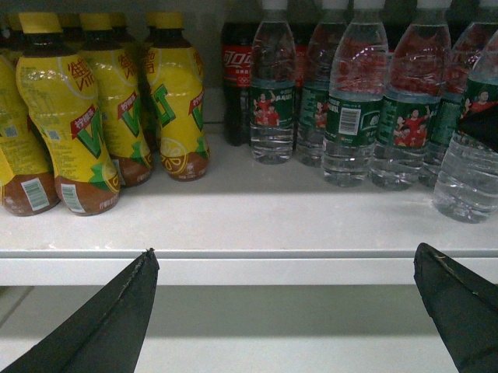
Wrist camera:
Exercise: find the lateral displacement from the fingertips to the dark cola bottle at pixel (x=235, y=86). Should be 1.5 in left.
In gripper-forward terms, how far away is the dark cola bottle at pixel (x=235, y=86) from the tips? It's 16.7 in.
